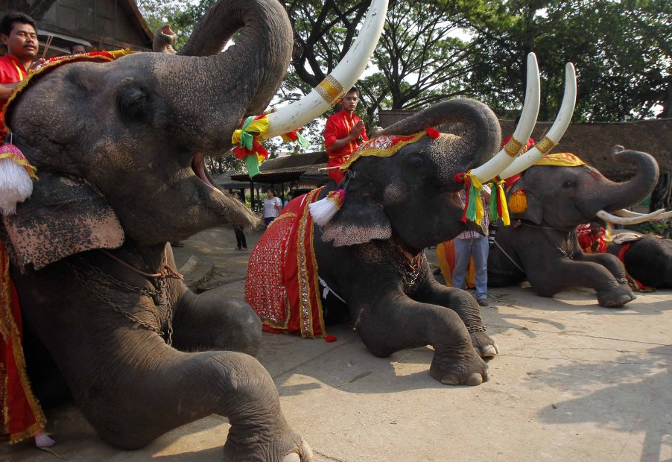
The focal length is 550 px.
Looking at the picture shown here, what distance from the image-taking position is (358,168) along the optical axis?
429 centimetres

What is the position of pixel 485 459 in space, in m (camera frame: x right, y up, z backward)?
(0.65, -0.99, -2.42)

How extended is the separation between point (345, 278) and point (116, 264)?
2042 millimetres

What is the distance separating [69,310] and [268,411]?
0.98m

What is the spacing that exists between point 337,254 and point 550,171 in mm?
3400

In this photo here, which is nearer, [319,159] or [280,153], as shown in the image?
[319,159]

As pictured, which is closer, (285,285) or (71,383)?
(71,383)

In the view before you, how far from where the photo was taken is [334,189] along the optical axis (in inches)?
178

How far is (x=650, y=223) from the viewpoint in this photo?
502 inches

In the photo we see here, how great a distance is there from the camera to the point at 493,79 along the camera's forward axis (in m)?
20.0

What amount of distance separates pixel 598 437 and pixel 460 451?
26.5 inches

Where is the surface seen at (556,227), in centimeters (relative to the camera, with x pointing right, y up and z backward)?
(250, 4, -636)

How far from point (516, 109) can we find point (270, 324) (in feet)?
59.2

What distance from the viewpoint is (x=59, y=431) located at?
2.73m

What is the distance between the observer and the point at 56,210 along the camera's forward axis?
7.32 ft

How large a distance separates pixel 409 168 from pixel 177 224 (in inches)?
84.8

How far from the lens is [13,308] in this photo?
2431mm

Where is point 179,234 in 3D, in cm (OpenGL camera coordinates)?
(-69, -1, -242)

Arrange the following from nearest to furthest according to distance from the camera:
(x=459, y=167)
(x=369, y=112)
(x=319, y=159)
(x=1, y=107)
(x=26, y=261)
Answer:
(x=26, y=261) < (x=1, y=107) < (x=459, y=167) < (x=319, y=159) < (x=369, y=112)

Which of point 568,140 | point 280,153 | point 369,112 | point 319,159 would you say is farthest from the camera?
point 280,153

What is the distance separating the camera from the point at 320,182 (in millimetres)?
11604

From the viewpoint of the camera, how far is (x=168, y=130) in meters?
2.31
